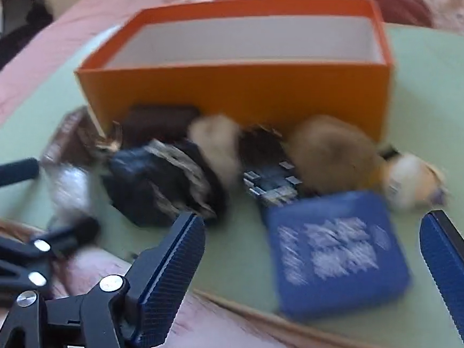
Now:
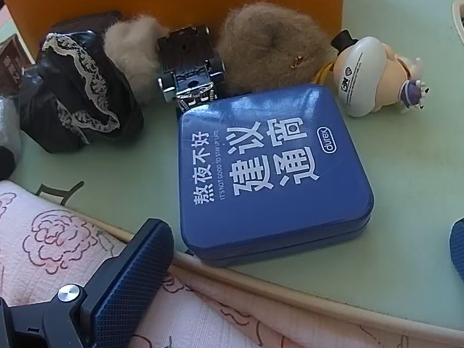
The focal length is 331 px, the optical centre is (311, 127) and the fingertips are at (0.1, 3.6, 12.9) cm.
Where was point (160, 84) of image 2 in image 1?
[246, 183]
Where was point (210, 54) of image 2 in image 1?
[282, 157]
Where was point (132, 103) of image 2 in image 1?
[220, 195]
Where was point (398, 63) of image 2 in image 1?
[431, 174]
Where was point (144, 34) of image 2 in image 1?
[226, 136]
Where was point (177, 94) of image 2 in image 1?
[262, 194]
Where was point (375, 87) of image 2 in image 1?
[414, 196]
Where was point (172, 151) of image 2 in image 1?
[255, 232]
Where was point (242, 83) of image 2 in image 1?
[312, 185]
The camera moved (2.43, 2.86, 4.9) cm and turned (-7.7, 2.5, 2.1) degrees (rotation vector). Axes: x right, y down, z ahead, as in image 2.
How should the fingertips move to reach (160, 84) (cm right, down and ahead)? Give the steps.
In image 1: (246, 183)
Lens distortion: too large to triangulate
Depth by eye ≈ 13.8 cm
Right of the camera ≈ -6.8 cm
Down from the camera ≈ -2.0 cm
From the fingertips = (right, down, depth) - fingertips = (-6.8, -2.0, 13.8) - (0.1, 3.6, 12.9) = (-6.9, -5.6, 0.9) cm
If I closed now, would that point be between the fingertips? no
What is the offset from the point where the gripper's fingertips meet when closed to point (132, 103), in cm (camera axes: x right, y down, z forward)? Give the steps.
In image 1: (220, 195)
Lens distortion: too large to triangulate
Depth by eye ≈ 13.7 cm
Right of the camera ≈ -8.3 cm
Down from the camera ≈ -1.1 cm
From the fingertips = (right, down, depth) - fingertips = (-8.3, -1.1, 13.7) - (0.1, 3.6, 12.9) = (-8.4, -4.7, 0.8) cm
If I closed now, would that point be between the fingertips? no
